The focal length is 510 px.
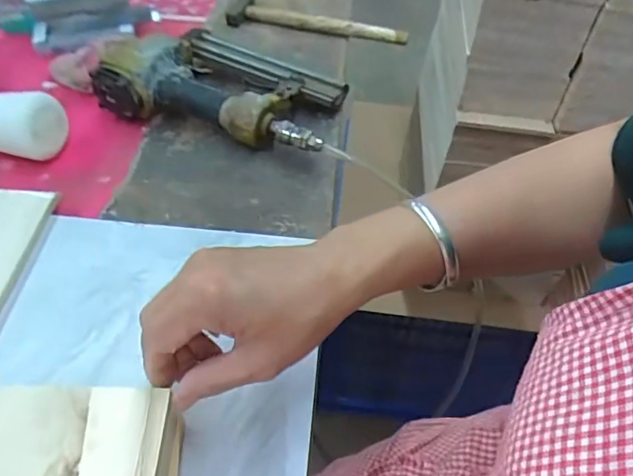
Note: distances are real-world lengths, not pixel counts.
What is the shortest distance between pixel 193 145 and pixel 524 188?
358mm

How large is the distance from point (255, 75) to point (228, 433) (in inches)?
16.31

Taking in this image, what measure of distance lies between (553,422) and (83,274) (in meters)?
0.37

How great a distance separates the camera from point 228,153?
541mm

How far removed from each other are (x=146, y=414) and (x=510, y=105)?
1.478 feet

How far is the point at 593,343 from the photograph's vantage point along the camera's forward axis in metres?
0.18

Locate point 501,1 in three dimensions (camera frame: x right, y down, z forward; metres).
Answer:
(0.164, -0.209, 0.451)

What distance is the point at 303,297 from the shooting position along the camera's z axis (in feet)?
0.90

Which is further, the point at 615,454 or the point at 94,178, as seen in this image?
the point at 94,178

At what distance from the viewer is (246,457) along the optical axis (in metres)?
0.33

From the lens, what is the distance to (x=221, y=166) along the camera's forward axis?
1.741ft

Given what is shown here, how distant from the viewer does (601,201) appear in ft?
1.00

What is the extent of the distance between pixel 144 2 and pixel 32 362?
0.60 meters

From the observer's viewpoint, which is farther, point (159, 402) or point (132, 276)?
point (132, 276)

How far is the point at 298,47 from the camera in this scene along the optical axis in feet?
2.23

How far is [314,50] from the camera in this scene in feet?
2.24

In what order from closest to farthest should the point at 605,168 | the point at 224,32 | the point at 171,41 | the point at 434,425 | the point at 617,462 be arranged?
the point at 617,462
the point at 605,168
the point at 434,425
the point at 171,41
the point at 224,32

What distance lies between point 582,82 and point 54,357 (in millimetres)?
517

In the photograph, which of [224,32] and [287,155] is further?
[224,32]

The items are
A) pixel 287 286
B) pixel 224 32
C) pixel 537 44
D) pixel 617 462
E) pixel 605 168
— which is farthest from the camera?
pixel 224 32

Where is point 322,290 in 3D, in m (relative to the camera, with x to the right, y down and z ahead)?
(0.003, 0.028, 0.276)

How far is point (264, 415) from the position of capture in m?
0.35

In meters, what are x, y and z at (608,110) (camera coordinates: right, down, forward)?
(0.287, -0.125, 0.502)
